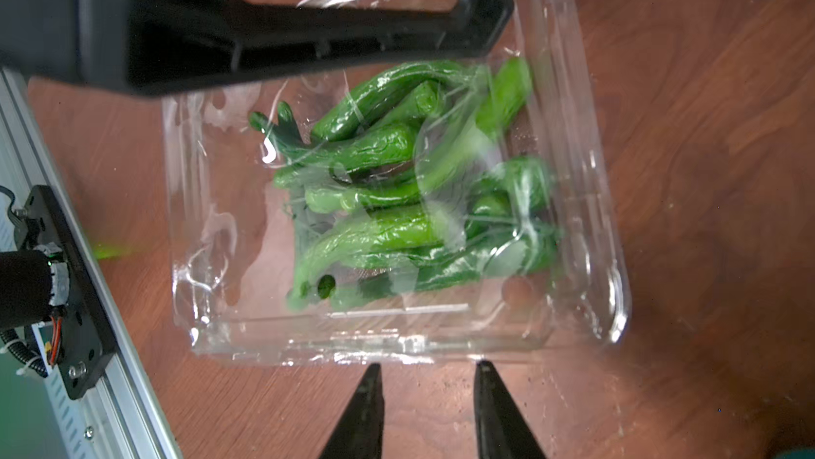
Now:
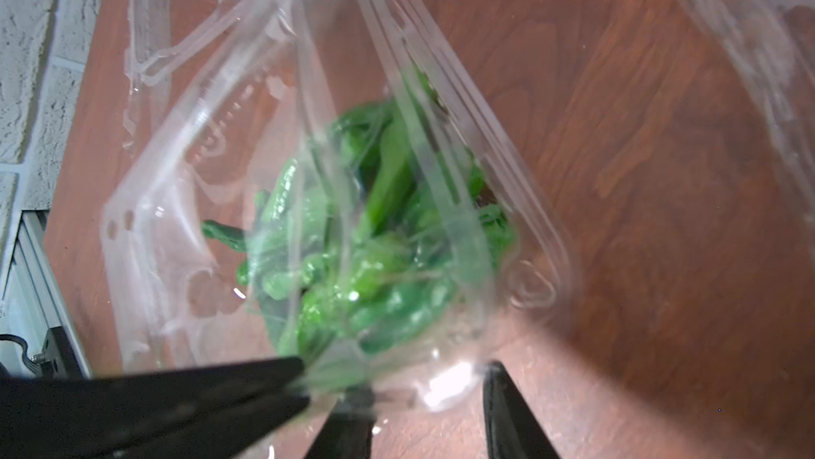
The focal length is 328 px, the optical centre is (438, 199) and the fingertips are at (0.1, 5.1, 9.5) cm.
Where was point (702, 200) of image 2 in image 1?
out of view
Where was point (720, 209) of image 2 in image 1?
out of view
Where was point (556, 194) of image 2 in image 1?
[682, 142]
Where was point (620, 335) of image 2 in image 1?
[717, 281]
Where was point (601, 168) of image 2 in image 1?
[738, 125]
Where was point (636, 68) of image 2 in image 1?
[802, 34]
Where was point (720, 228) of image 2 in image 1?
out of view
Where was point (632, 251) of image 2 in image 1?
[749, 207]
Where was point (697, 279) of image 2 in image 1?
[808, 243]
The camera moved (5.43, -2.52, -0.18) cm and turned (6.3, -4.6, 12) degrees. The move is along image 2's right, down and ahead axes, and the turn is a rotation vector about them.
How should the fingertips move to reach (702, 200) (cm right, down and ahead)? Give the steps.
In image 1: out of view, so can't triangulate
Depth by eye ~ 10.1 cm
Right of the camera = (x - centre x) * depth / focal length = (702 - 438) * 10.1 / 328 = 8.1 cm
Down from the camera = (y - centre y) * depth / focal length = (200 - 199) * 10.1 / 328 = 0.0 cm
Offset = (right, down, depth) - fingertips = (8.1, 0.0, 10.1) - (0.1, 5.1, 9.5) = (8.0, -5.1, 0.6) cm
Between the fingers? no
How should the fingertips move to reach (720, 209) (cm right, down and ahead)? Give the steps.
In image 1: out of view, so can't triangulate
Depth by eye ~ 9.9 cm
Right of the camera = (x - centre x) * depth / focal length = (720 - 438) * 9.9 / 328 = 8.5 cm
Down from the camera = (y - centre y) * depth / focal length = (209 - 199) * 9.9 / 328 = 0.3 cm
Offset = (right, down, depth) - fingertips = (8.5, 0.3, 9.9) - (0.1, 5.1, 9.5) = (8.4, -4.8, 0.4) cm
Between the fingers? no
